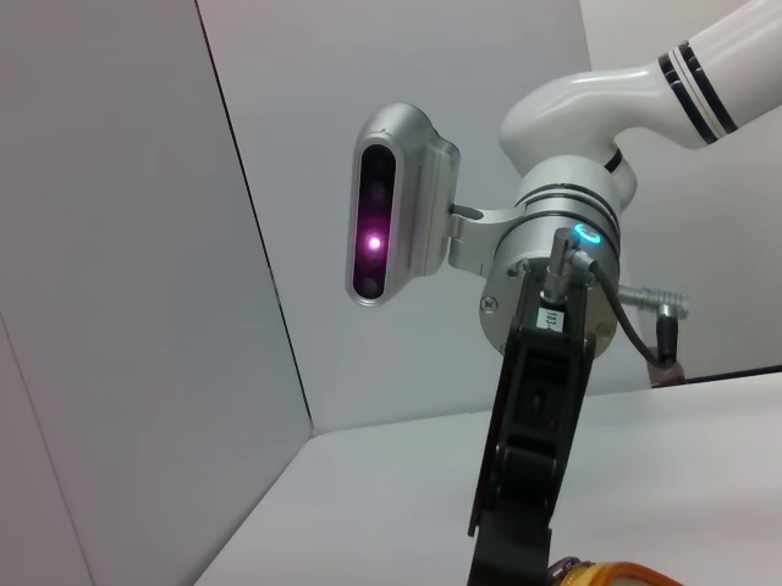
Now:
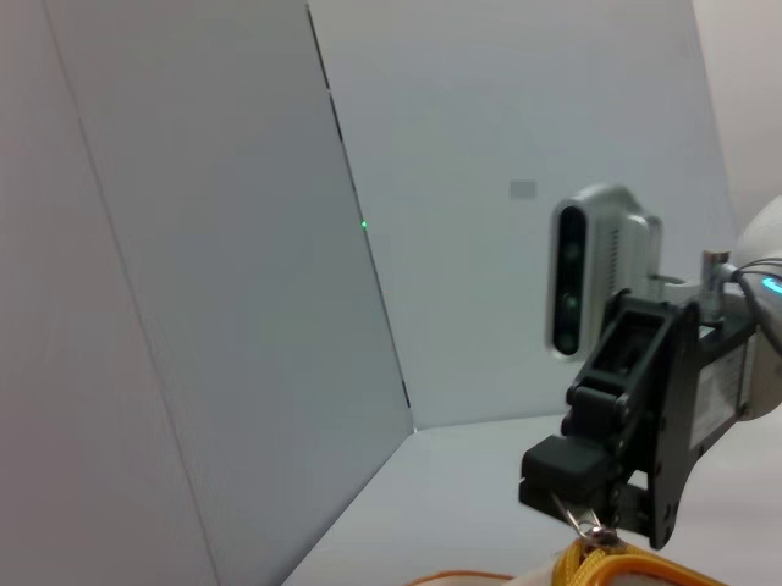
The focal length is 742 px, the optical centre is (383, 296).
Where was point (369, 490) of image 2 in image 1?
[267, 502]
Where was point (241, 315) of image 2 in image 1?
[124, 328]
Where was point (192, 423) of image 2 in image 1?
[70, 447]
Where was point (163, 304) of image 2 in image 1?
[34, 321]
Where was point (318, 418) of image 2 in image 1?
[211, 431]
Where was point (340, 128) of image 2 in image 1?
[230, 127]
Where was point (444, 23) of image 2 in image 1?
[335, 22]
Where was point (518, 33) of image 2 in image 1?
[410, 35]
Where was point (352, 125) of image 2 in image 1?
[243, 123]
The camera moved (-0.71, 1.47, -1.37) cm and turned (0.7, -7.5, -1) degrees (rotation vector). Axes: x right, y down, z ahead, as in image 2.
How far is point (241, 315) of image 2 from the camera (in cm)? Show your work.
In image 1: (124, 328)
Lens distortion: small
With the camera's turn undone = (124, 328) rotated by (-0.7, 7.5, 1) degrees = (228, 332)
Disparity in y = 332 - 315 = 17 px
Pixels from centre = 332 - 296 = 36 px
Depth = (focal length * move down - pixels from centre * move ahead) / disparity = (742 * 1.47 - 36 * (-1.37)) / 17 = (1090.74 - (-49.32)) / 17 = 1140.06 / 17 = 67.1 cm
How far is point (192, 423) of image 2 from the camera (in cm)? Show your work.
In image 1: (70, 447)
Lens distortion: small
With the camera's turn undone = (70, 447) rotated by (-0.7, 7.5, 1) degrees = (176, 445)
Disparity in y = 445 - 423 = 22 px
Pixels from centre = 445 - 296 = 149 px
Depth = (focal length * move down - pixels from centre * move ahead) / disparity = (742 * 1.47 - 149 * (-1.37)) / 22 = (1090.74 - (-204.13)) / 22 = 1294.87 / 22 = 58.9 cm
